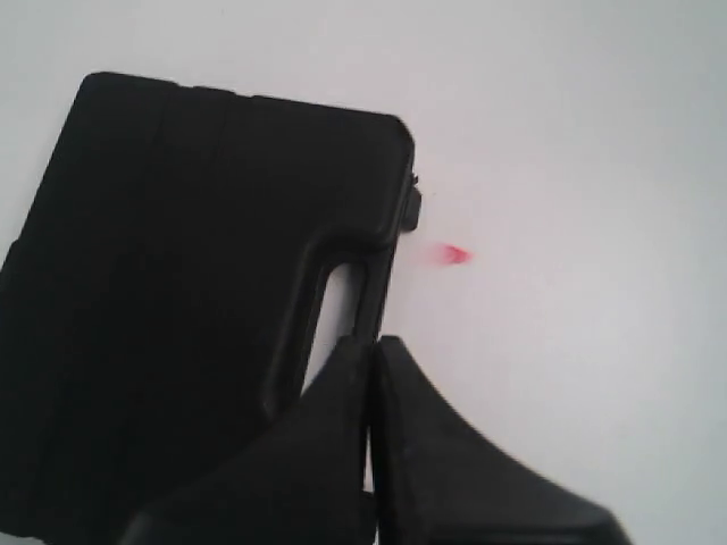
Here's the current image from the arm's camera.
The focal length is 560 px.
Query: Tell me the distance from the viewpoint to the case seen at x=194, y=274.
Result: 30.8 cm
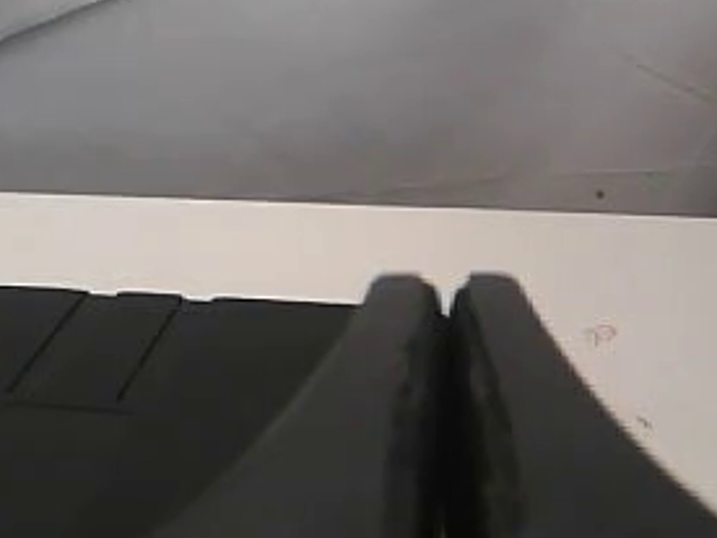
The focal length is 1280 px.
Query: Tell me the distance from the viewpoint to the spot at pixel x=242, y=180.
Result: 102.4 cm
